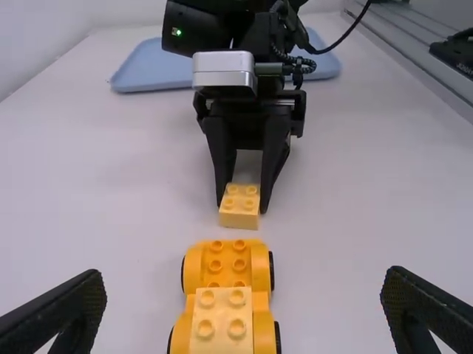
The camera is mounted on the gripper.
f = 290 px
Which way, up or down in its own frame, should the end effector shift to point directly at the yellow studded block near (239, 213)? Move the gripper down.
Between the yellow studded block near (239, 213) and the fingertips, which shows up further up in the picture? The yellow studded block near (239, 213) is further up in the picture.
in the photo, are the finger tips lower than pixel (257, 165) Yes.
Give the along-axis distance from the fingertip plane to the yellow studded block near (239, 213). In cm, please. About 12.8cm along the axis.
